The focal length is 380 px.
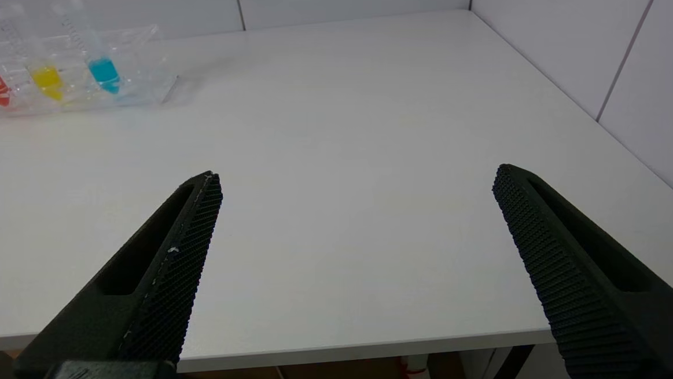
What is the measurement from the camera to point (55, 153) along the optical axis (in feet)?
1.38

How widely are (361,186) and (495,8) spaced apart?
447 millimetres

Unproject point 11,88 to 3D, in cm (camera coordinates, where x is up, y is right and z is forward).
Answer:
(12.7, -41.1, 46.5)

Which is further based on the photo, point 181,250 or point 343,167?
point 343,167

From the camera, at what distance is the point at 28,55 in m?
0.47

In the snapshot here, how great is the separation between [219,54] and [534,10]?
47.2cm

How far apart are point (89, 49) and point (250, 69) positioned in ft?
0.69

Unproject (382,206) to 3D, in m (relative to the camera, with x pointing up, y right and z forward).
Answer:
(-0.015, 0.041, 0.336)

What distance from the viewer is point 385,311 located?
0.26m

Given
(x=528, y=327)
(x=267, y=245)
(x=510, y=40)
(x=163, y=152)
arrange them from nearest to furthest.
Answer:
(x=528, y=327) → (x=267, y=245) → (x=163, y=152) → (x=510, y=40)

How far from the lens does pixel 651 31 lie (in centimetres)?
32.7

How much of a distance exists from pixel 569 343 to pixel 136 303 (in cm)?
9.2

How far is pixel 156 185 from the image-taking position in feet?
1.21

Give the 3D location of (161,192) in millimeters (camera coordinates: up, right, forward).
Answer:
(-3, -170, 362)

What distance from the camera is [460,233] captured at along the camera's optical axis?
309 millimetres

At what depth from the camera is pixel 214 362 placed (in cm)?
24.7

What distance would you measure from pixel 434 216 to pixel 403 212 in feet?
0.09

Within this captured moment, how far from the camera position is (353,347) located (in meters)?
0.25

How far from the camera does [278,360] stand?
9.88 inches

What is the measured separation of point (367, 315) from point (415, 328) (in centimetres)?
3.3

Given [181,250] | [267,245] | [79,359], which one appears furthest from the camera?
[267,245]

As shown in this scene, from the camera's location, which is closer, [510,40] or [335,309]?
[335,309]

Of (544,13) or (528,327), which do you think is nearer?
(528,327)
